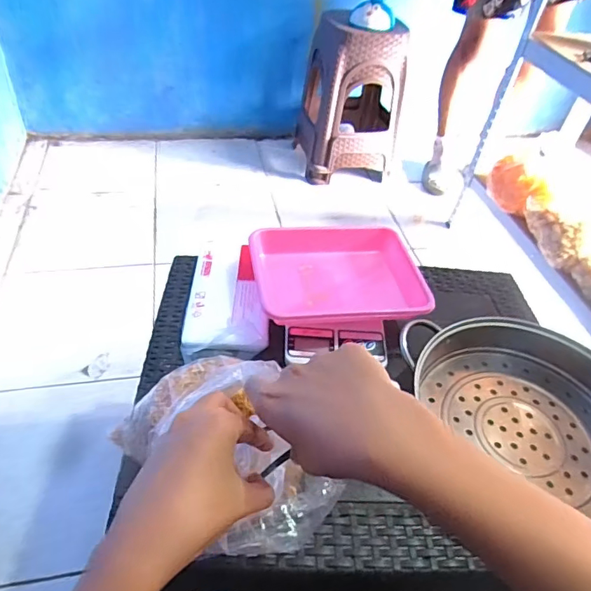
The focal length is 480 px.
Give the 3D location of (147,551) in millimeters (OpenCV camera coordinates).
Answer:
(-71, 123, 227)

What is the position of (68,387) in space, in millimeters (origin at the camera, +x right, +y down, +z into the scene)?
(-509, 207, 1064)

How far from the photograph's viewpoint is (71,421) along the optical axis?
39.24 inches

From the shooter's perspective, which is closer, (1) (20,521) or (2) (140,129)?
(1) (20,521)

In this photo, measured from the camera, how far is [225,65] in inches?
74.52

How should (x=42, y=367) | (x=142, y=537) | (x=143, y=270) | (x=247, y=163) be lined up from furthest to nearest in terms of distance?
(x=247, y=163), (x=143, y=270), (x=42, y=367), (x=142, y=537)

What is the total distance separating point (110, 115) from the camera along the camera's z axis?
1878 millimetres

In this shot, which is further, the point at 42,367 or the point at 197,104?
the point at 197,104

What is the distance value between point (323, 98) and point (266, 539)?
5.263 feet

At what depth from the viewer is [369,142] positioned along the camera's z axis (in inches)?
69.73

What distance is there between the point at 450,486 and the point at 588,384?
18.54 inches

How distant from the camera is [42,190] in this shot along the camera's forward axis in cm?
161.9

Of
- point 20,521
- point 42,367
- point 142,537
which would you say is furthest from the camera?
point 42,367

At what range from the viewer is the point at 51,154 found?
5.860 feet

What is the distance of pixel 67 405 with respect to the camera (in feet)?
3.372

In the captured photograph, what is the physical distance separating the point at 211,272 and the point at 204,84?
149.4cm

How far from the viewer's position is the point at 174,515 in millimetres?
238

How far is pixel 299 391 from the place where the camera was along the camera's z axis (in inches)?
10.43

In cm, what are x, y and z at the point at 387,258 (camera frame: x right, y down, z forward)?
(13.6, -5.4, 71.0)

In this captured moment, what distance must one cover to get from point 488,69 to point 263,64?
84.6cm

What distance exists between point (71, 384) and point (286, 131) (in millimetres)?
1468

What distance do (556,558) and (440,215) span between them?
1.604 m

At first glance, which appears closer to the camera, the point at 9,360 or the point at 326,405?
the point at 326,405
